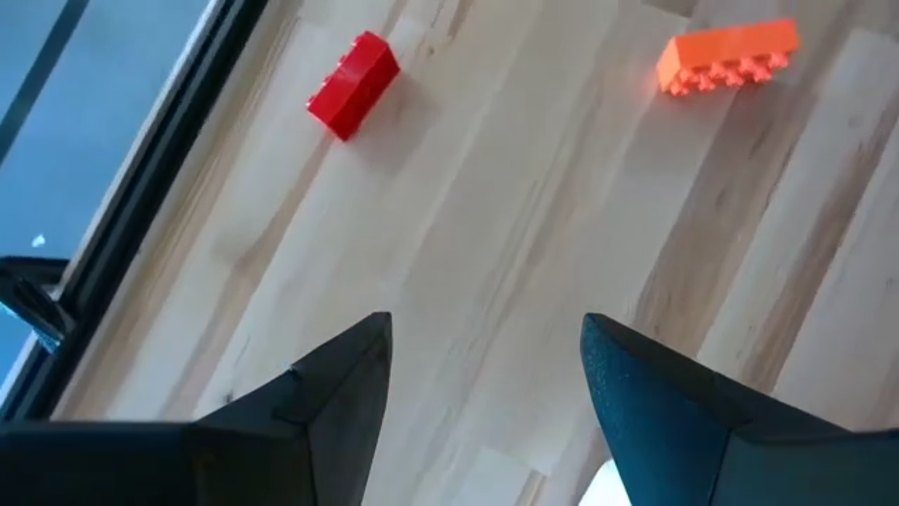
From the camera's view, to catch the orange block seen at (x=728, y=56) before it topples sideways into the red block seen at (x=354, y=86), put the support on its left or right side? left
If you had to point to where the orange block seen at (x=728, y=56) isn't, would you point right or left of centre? left
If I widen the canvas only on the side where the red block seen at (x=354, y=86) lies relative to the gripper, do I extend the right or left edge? left
